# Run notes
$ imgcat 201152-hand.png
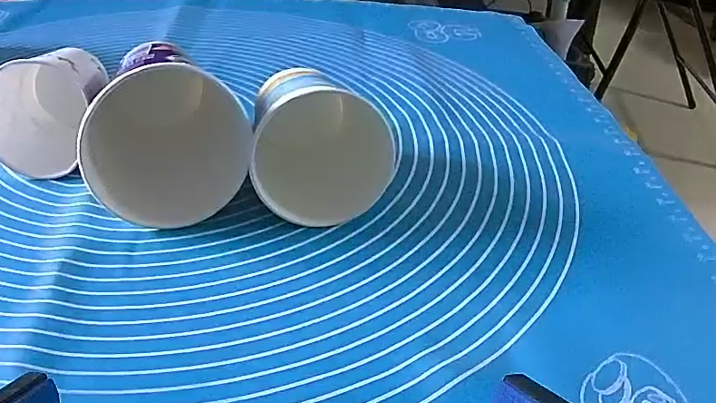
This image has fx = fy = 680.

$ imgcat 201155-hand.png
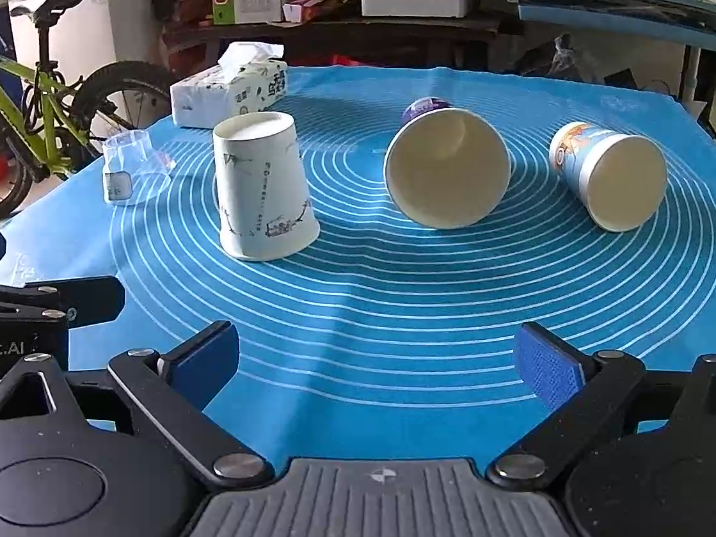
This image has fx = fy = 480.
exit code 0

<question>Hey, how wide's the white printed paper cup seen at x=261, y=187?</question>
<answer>~5.5 centimeters.</answer>
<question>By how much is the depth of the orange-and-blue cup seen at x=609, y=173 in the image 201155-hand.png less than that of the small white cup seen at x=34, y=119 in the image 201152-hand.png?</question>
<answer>5.8 centimeters.</answer>
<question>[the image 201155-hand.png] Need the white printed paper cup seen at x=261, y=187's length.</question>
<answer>~9.2 centimeters.</answer>
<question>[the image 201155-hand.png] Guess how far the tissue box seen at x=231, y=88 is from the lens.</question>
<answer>~47.3 centimeters.</answer>
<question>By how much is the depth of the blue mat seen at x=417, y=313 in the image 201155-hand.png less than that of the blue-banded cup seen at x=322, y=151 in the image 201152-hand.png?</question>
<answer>6.7 centimeters.</answer>
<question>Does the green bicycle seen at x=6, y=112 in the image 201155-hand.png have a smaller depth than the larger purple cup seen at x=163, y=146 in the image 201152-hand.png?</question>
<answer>No.</answer>
